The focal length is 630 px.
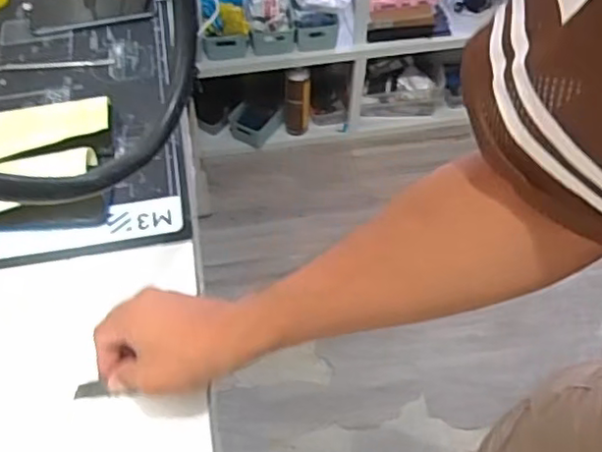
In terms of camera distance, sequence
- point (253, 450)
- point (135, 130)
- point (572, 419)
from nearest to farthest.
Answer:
point (572, 419) < point (135, 130) < point (253, 450)

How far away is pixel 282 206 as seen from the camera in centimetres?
156.1

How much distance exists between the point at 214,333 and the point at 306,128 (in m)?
1.248

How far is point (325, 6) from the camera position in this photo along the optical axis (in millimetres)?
1417

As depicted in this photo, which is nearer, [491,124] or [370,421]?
[491,124]

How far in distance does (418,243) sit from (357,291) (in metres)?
0.050

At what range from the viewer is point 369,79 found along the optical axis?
166.2 cm

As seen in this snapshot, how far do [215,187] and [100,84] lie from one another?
0.871 m

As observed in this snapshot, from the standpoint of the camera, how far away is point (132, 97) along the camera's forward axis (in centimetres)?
70.4

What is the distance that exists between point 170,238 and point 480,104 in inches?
13.95

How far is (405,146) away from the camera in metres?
1.687

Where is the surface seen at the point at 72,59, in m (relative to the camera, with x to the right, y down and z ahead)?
(-0.277, -0.201, 0.742)

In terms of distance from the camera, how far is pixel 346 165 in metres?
1.648

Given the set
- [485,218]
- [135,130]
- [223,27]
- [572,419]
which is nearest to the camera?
[485,218]

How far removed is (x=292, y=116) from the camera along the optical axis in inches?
63.60

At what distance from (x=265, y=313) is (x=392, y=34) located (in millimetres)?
1179

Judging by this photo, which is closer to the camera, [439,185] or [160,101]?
[439,185]

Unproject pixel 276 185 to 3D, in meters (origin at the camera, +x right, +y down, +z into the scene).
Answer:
(-0.063, -0.104, 1.607)

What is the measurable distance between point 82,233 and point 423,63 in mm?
1351

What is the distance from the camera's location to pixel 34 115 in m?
0.649

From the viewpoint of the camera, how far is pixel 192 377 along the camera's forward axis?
45.7cm

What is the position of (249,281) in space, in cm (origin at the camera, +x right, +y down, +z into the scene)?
(-11.8, 12.7, 145.9)

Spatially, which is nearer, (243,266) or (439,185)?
(439,185)
